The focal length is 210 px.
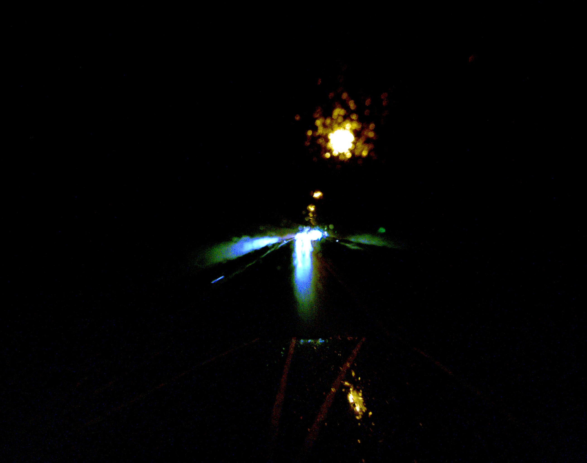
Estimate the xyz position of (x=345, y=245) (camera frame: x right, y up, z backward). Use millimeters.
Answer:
(5590, -1278, -22487)

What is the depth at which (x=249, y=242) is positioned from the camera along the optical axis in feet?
50.5

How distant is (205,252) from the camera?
8.38 metres

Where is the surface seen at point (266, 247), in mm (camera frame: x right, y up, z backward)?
(-2867, -1384, -21058)

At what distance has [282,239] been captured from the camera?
36.6m

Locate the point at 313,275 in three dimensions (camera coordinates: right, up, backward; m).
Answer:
(0.75, -1.60, -7.97)

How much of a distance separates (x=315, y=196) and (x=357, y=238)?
791 centimetres

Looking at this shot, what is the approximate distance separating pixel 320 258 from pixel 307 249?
6.60m

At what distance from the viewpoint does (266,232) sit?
2355cm

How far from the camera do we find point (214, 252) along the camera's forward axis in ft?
29.7

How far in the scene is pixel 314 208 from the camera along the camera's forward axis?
30652 millimetres

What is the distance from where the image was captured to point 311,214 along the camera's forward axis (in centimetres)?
4229

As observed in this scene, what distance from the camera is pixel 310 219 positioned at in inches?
2335

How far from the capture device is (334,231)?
4614cm
